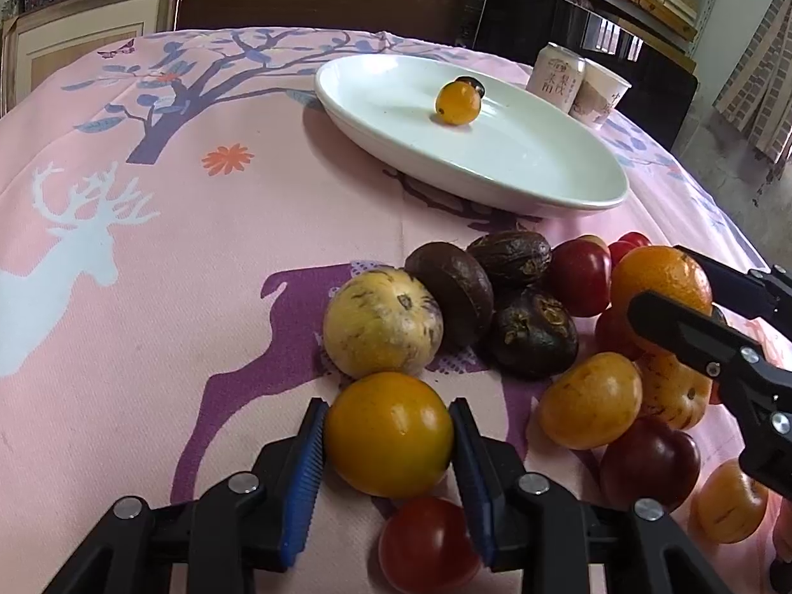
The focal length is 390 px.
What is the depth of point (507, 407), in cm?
14.8
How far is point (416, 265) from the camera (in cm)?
14.3
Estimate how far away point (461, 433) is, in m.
0.101
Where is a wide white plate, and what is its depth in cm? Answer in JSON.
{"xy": [521, 157], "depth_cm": 28.7}
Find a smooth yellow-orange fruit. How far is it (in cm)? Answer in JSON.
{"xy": [387, 435], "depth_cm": 9.8}
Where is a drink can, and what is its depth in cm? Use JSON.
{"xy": [557, 76], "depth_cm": 38.3}
